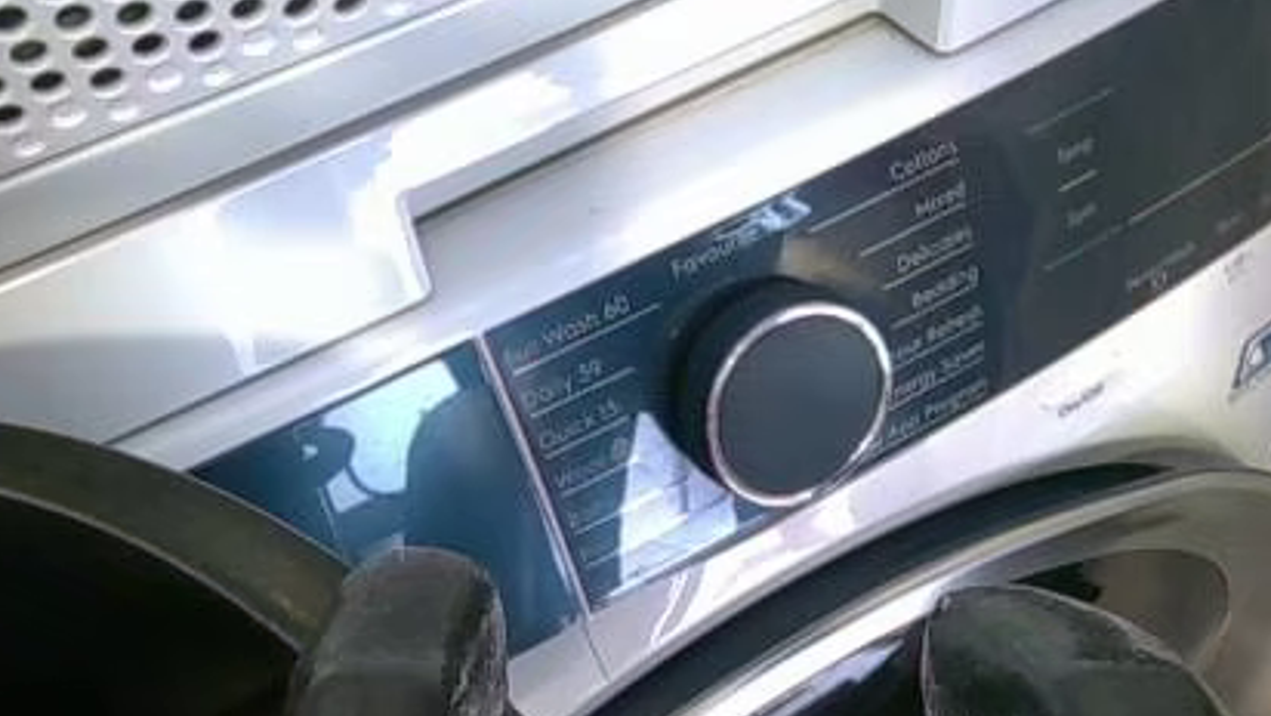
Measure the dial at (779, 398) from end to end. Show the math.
Actual size ~ 5.1 cm
Edges: (734, 489), (829, 299)
Apparent size = sqrt((829 - 734)**2 + (489 - 299)**2) = 212 px
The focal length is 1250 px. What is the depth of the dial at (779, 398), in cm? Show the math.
Distance = focal length * actual size / apparent size = 1250 * 5.1 / 212 = 30.1 cm
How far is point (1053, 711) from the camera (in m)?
0.076
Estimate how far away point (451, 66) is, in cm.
22.0
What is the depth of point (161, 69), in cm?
18.9
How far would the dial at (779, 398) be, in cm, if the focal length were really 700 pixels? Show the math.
Distance = focal length * actual size / apparent size = 700 * 5.1 / 212 = 16.8 cm
